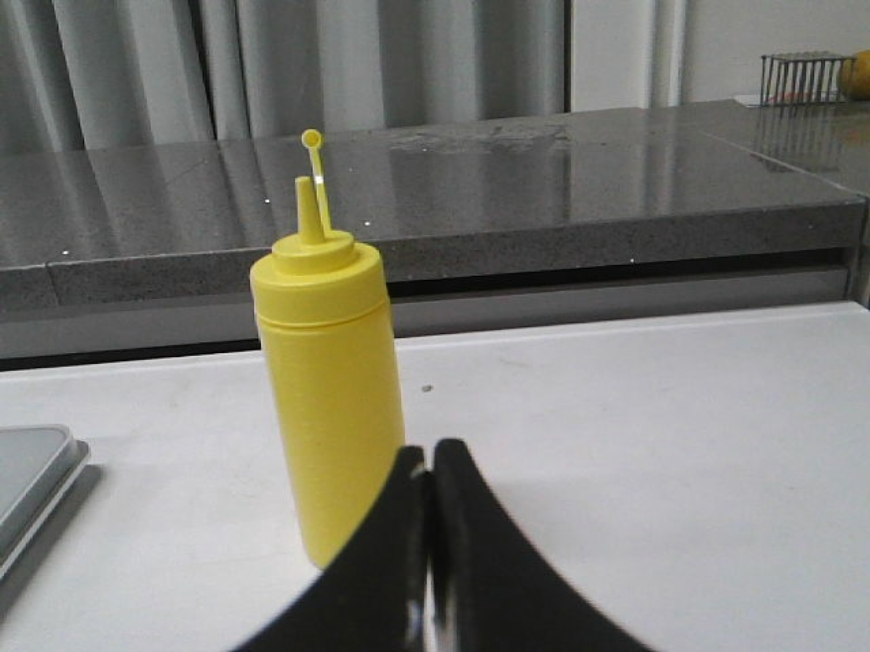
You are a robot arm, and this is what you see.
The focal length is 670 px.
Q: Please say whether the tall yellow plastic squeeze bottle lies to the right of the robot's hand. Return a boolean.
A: False
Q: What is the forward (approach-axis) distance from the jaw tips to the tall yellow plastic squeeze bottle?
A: 173 mm.
